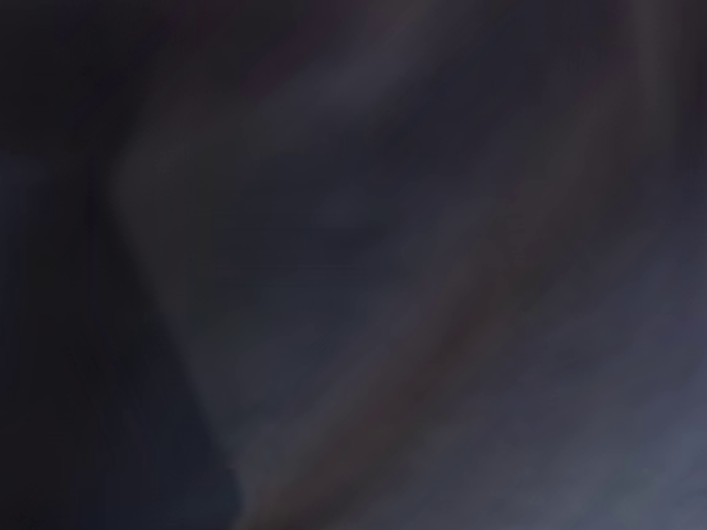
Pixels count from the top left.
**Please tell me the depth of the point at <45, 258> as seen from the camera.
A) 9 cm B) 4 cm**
A

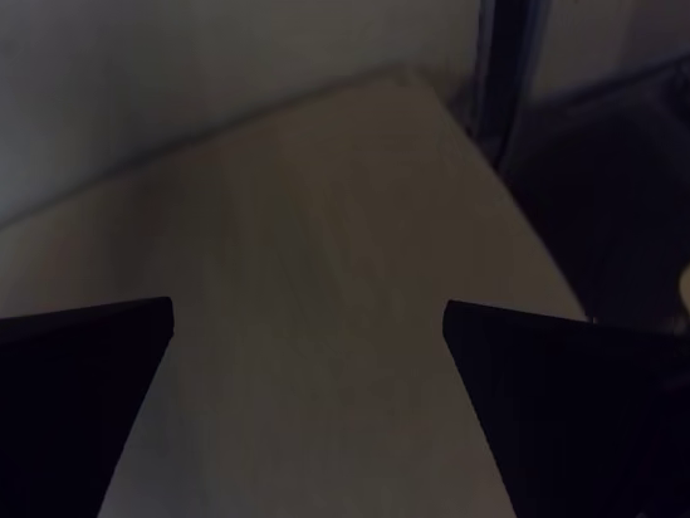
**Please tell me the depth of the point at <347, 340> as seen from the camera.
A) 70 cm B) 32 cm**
B

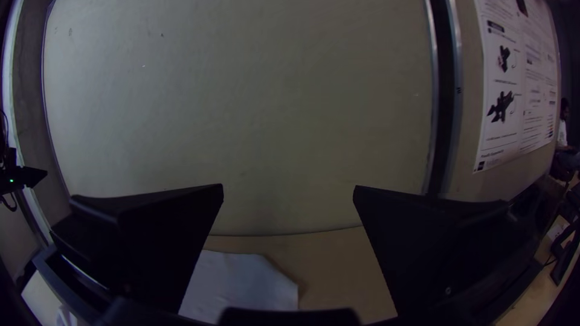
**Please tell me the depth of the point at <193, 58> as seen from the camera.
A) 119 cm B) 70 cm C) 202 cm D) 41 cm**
D

